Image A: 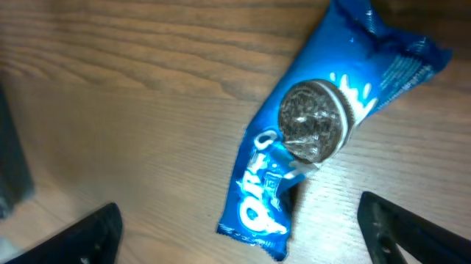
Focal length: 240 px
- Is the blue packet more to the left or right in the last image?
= right
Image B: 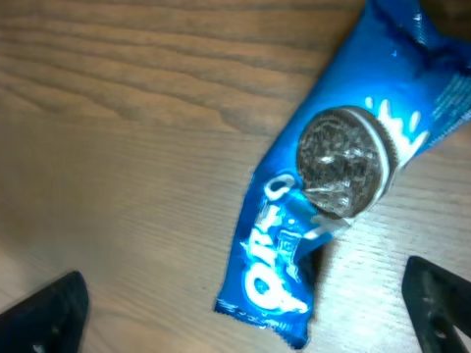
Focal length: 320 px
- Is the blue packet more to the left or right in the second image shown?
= right
